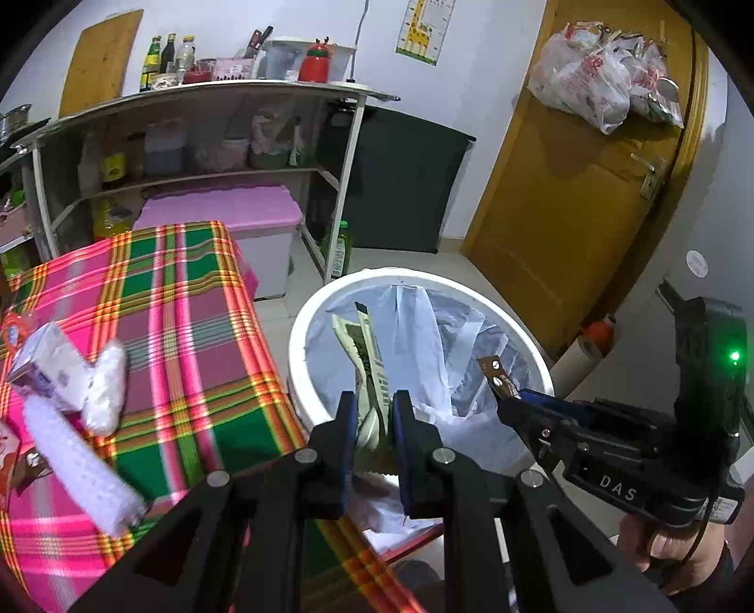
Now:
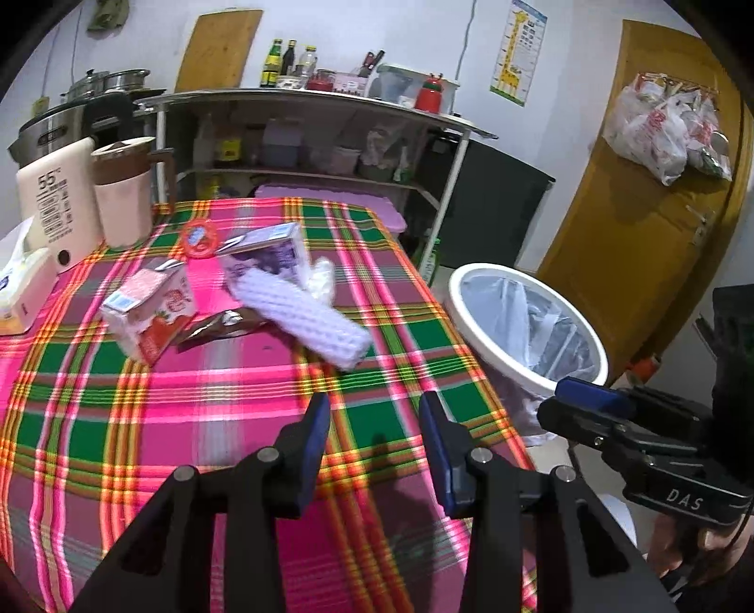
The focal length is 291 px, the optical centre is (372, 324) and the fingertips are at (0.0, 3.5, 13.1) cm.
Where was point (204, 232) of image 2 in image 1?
[17, 330]
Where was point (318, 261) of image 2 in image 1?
[103, 351]
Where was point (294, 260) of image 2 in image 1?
[50, 384]
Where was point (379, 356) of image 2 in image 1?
[173, 494]
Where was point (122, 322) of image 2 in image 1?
out of view
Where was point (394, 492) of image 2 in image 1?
out of view
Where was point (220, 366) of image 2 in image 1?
[43, 514]
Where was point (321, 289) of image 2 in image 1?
[96, 404]
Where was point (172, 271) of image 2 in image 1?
out of view
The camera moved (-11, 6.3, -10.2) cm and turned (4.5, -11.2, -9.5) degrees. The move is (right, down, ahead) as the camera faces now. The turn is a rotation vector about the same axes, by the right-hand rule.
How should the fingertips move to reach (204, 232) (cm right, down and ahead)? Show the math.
Match in image 1: (17, 330)
Lens distortion: too large to triangulate
Estimated depth ≈ 26.4 cm
Right of the camera ≈ -18.1 cm
Down from the camera ≈ -9.9 cm
From the fingertips = (right, down, depth) - fingertips = (-18.1, -9.9, 26.4) - (0.0, 3.5, 13.1) = (-18.1, -13.4, 13.3) cm
Would the fingertips close on that exact spot? no
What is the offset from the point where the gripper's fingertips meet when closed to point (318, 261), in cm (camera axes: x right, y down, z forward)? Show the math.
Match in image 1: (103, 351)
Lens distortion: too large to triangulate
Estimated depth ≈ 27.1 cm
Right of the camera ≈ -5.2 cm
Down from the camera ≈ -6.0 cm
From the fingertips = (right, down, depth) - fingertips = (-5.2, -6.0, 27.1) - (0.0, 3.5, 13.1) = (-5.2, -9.5, 14.0) cm
Would the fingertips close on that exact spot? no
